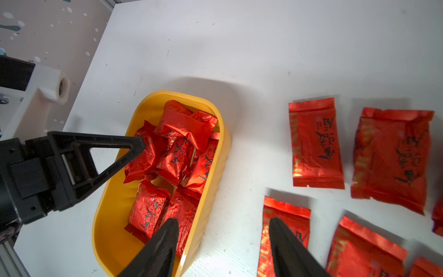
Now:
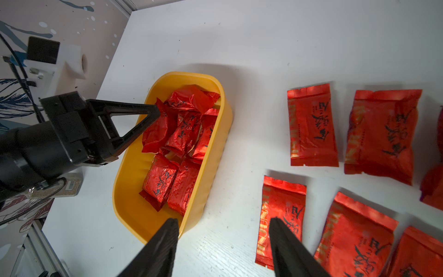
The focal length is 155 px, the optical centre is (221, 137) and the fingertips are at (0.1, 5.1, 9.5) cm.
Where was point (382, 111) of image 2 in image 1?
[391, 132]
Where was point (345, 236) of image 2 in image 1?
[352, 266]
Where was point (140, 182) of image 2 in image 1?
[125, 214]
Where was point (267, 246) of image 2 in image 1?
[268, 274]
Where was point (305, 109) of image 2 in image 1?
[308, 124]
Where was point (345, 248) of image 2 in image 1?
out of view
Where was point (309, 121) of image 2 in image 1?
[313, 138]
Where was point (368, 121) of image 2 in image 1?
[377, 143]
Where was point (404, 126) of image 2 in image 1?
[417, 151]
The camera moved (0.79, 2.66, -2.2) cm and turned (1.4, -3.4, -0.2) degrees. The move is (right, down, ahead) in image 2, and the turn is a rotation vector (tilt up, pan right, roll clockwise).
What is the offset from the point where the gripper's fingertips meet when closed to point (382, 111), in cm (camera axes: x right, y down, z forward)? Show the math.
Same point in image 1: (391, 132)
Lens distortion: small
Corrected for the turn = (391, 132) rotated by (-1.4, 3.4, 0.2) degrees = (413, 136)
Disparity in x = 413 - 382 = 31 px
Pixels from centre = 413 - 221 = 192 px
Depth = (focal length * move right - pixels from centre * move ahead) / disparity = (155 * 0.79 - 192 * (-2.2)) / 31 = (122.45 - (-422.4)) / 31 = 544.85 / 31 = 17.6 cm
Right of the camera: about 18.2 cm
Down from the camera: about -2.7 cm
Offset = (right, down, depth) - fingertips = (18.2, -2.7, 17.6) - (0.1, 5.1, 9.5) = (18.1, -7.8, 8.1) cm
Is that point where the fingertips would close? no
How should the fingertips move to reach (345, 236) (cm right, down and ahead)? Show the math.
Same point in image 1: (352, 266)
Lens distortion: small
Corrected for the turn = (352, 266) rotated by (-1.4, 3.4, 0.2) degrees = (371, 281)
Disparity in y = 281 - 236 = 45 px
Pixels from centre = 281 - 137 = 144 px
Depth = (focal length * move down - pixels from centre * move ahead) / disparity = (155 * 2.66 - 144 * (-2.2)) / 45 = (412.3 - (-316.8)) / 45 = 729.1 / 45 = 16.2 cm
Right of the camera: about 12.9 cm
Down from the camera: about 9.7 cm
Offset = (right, down, depth) - fingertips = (12.9, 9.7, 16.2) - (0.1, 5.1, 9.5) = (12.8, 4.6, 6.7) cm
Is that point where the fingertips would close? no
